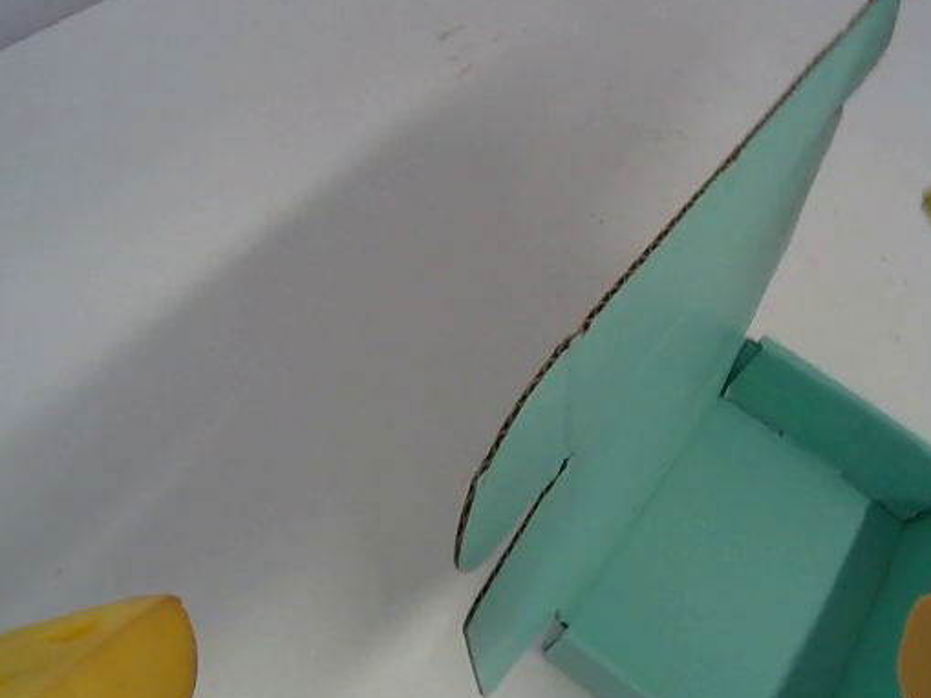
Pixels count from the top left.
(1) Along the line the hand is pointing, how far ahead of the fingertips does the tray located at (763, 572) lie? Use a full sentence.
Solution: Measured along the approach axis, the fingertips are short of the tray located at (763, 572) by 15.8 centimeters.
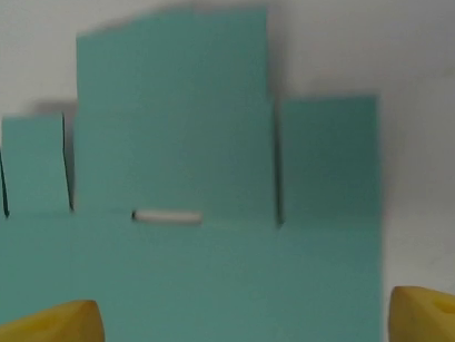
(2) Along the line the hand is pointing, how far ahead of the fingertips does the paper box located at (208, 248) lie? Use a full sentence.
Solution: Measured along the approach axis, the fingertips are short of the paper box located at (208, 248) by 7.7 centimeters.
